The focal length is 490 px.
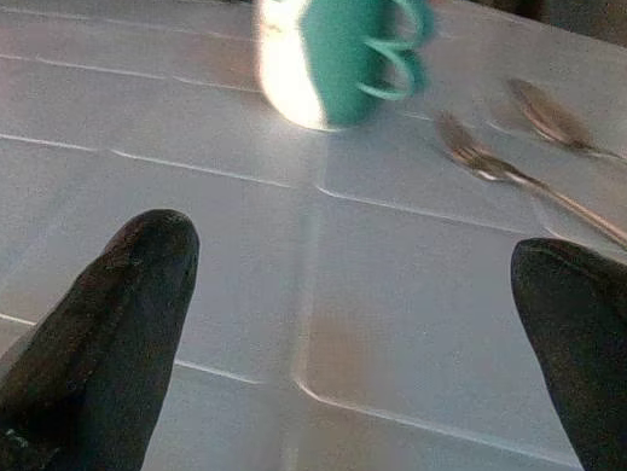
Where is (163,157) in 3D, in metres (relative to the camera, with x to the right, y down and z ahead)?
(-0.079, -0.041, 0.258)

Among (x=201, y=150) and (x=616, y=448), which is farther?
(x=201, y=150)

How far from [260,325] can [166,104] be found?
19.6 centimetres

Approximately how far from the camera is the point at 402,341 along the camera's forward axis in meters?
0.168

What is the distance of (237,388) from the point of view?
0.150m

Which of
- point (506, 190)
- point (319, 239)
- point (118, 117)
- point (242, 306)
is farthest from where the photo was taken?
point (118, 117)

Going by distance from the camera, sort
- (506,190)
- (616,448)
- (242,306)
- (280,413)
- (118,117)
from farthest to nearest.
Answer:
(118,117)
(506,190)
(242,306)
(280,413)
(616,448)

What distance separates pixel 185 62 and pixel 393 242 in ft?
0.817

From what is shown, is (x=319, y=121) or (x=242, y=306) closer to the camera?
(x=242, y=306)

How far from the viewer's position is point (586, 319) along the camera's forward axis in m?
0.078

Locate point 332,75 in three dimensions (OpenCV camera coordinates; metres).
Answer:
(0.011, -0.088, 0.264)

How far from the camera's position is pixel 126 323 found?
0.223ft

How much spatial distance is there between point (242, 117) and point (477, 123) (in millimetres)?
151

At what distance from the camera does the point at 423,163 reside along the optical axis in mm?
267

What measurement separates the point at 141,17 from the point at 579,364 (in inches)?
19.37

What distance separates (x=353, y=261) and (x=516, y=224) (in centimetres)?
8.4

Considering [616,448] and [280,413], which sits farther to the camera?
[280,413]

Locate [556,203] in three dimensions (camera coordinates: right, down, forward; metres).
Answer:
(0.122, -0.016, 0.242)

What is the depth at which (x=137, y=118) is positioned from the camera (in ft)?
0.959

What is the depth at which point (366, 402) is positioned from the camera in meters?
0.149

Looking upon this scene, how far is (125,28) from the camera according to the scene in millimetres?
432

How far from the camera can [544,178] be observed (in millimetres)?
261

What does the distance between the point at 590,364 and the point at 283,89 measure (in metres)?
0.242
